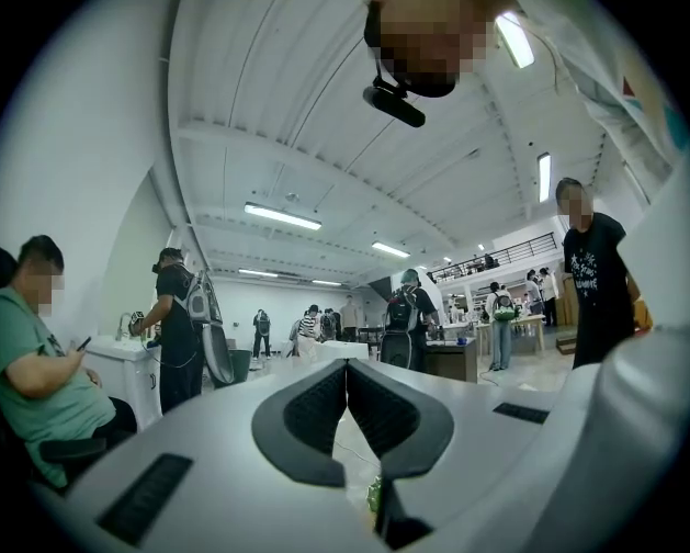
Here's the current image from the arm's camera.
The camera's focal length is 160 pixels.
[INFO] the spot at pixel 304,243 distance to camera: 362.6 cm
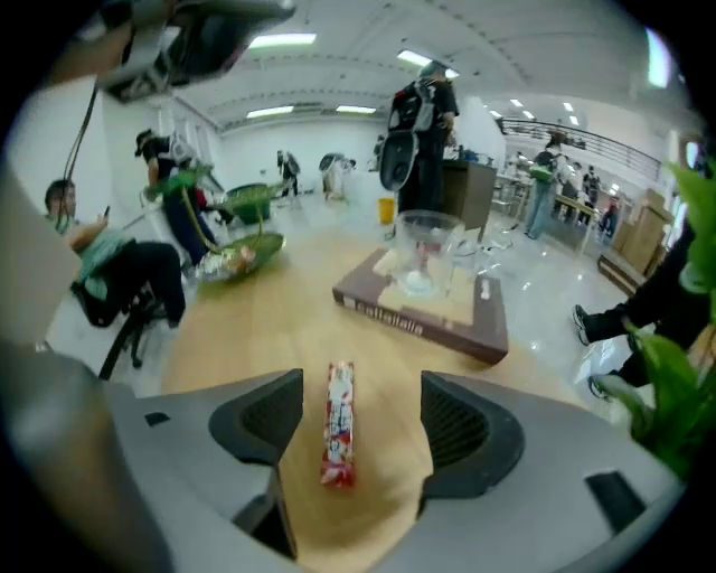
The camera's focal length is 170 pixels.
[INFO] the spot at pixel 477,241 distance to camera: 150.0 cm
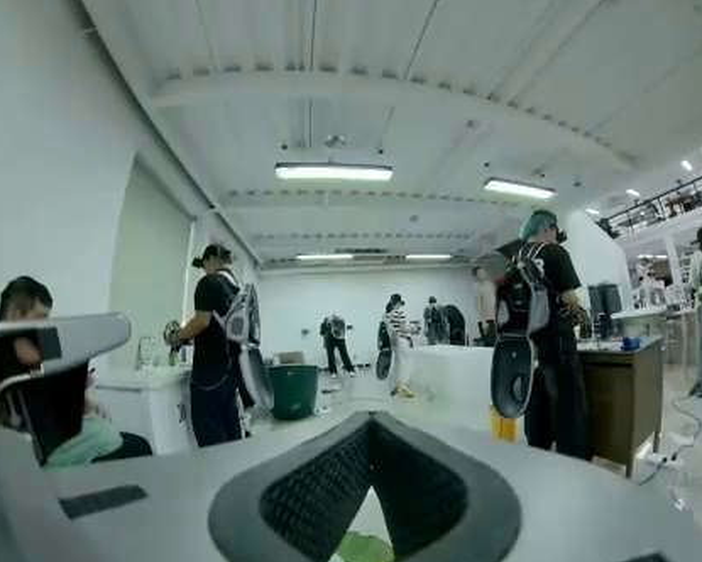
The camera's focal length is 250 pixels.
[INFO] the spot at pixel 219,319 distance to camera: 158.0 cm
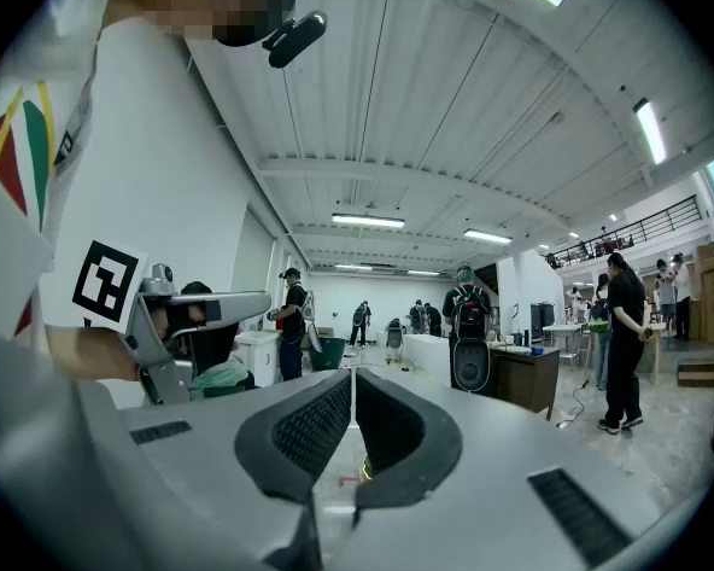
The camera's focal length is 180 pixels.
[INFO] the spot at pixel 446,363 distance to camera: 336.3 cm
